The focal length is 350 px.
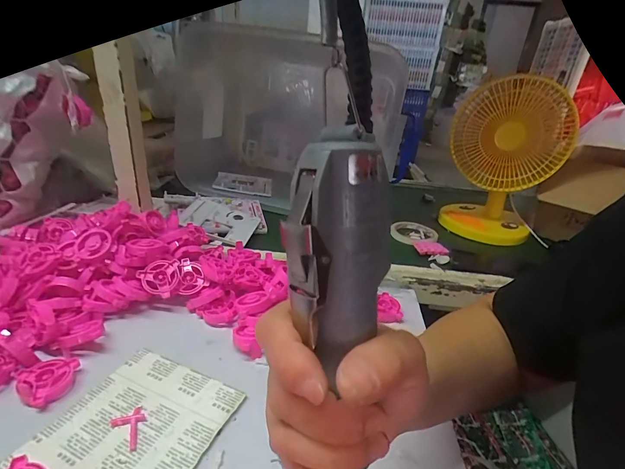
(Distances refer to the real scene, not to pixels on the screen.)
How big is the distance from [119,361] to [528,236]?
0.79m

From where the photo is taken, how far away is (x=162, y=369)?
395 mm

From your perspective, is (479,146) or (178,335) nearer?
(178,335)

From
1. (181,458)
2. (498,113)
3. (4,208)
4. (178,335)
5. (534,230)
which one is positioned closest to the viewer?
(181,458)

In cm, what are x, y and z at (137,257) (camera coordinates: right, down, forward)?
(-24.2, 3.1, 48.0)

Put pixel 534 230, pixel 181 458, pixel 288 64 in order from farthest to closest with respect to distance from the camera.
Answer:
pixel 288 64, pixel 534 230, pixel 181 458

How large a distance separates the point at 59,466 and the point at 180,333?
0.573 ft

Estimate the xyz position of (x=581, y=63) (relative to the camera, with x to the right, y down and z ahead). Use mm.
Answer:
(1206, -767, 1562)

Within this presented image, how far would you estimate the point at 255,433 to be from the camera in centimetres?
34.0

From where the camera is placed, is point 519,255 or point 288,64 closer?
point 519,255

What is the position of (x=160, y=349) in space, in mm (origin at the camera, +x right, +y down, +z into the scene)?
(-183, 138, 420)

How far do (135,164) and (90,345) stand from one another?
29.2 cm

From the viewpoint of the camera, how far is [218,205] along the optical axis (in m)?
0.73

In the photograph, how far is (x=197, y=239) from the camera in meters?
0.56

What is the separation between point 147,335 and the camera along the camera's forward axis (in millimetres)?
444

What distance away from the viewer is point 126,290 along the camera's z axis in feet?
1.50

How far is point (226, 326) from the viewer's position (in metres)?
0.47

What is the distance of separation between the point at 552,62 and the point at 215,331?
211.4cm

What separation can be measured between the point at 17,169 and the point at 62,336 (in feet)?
1.02

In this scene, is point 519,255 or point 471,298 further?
point 519,255

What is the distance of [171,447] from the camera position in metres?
0.32

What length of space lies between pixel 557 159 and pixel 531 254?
0.632 feet

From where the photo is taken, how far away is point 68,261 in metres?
0.48
